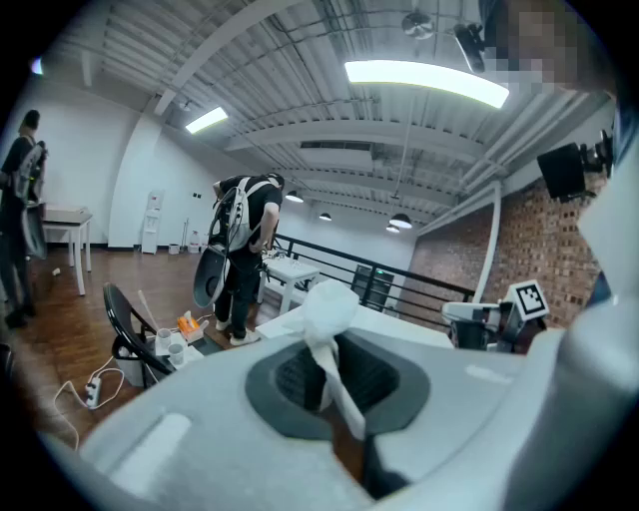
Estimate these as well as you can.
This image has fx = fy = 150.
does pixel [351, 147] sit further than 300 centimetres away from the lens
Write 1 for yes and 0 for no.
0

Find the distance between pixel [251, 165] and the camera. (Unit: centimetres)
367.0 centimetres

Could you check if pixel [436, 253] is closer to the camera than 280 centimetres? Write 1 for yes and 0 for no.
0

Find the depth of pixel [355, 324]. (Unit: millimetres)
648 millimetres

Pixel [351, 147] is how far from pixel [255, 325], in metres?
2.932 metres

